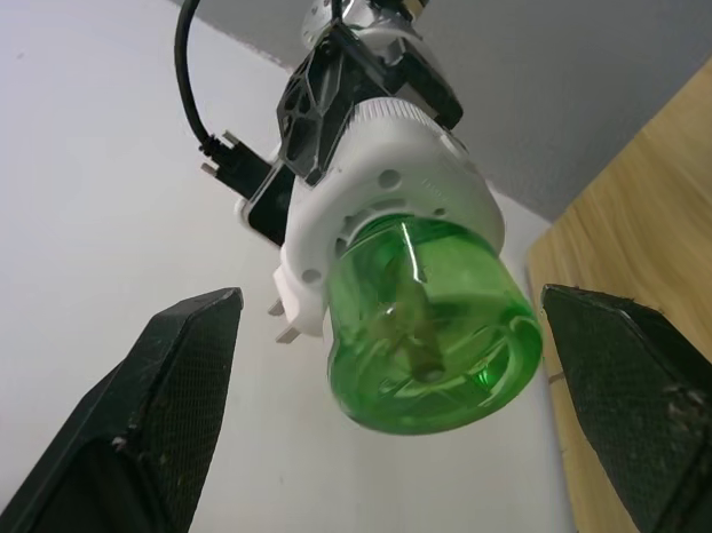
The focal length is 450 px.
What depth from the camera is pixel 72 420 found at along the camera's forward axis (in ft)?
0.201

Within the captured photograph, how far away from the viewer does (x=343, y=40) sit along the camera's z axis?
5.81 inches

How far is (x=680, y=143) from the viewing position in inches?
17.02

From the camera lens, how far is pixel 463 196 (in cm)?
12.5

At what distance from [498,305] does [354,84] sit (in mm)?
91

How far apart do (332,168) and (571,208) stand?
526 mm

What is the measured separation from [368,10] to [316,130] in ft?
0.362

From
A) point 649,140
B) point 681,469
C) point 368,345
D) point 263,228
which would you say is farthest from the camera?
point 649,140

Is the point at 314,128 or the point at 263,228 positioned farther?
the point at 263,228

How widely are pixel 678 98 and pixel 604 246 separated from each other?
169 mm

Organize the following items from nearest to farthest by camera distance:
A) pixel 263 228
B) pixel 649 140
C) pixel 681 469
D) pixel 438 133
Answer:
1. pixel 681 469
2. pixel 438 133
3. pixel 263 228
4. pixel 649 140

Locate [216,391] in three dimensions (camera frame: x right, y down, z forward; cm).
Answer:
(-2.6, 2.3, 8.5)

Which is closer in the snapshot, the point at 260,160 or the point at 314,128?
the point at 314,128

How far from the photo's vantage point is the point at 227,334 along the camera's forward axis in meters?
0.093

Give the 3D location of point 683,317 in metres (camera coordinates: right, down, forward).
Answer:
(0.247, 0.038, 0.338)

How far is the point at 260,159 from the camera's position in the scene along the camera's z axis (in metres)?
0.204

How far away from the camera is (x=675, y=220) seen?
393 millimetres

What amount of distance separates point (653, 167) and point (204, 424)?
51.7 centimetres

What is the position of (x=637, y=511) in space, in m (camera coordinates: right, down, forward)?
(0.045, 0.039, 0.072)

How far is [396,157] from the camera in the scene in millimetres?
114

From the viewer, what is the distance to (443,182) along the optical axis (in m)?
0.121

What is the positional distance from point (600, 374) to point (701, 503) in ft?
0.077

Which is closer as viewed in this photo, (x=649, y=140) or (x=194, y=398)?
(x=194, y=398)
